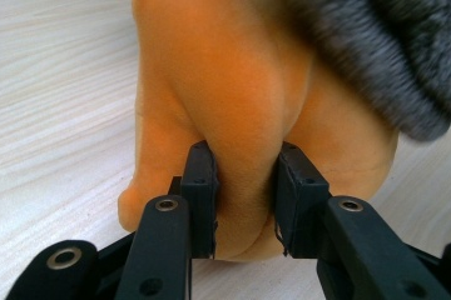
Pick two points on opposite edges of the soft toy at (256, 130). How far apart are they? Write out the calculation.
True size ~ 12.7 cm
Edges: (137, 130), (444, 130)
Size in pixels = 444 - 137 = 307 px
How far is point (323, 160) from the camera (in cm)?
10.9
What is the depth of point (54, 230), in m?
0.150
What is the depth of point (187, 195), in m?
0.076
